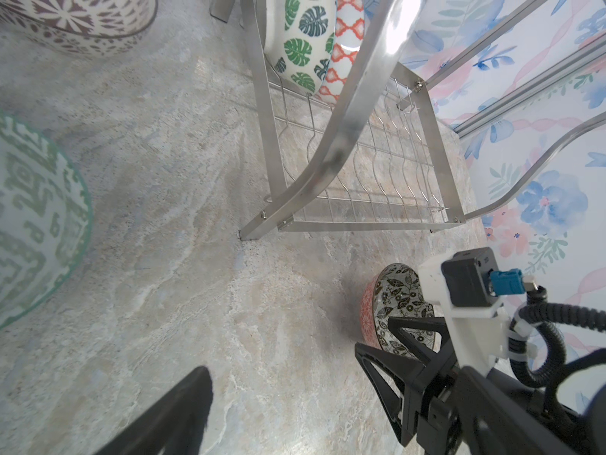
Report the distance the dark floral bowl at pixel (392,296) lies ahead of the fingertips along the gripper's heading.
Around 19.4 cm.
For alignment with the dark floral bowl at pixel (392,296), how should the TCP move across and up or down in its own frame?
Right by 7.3 cm / down by 12.5 cm.
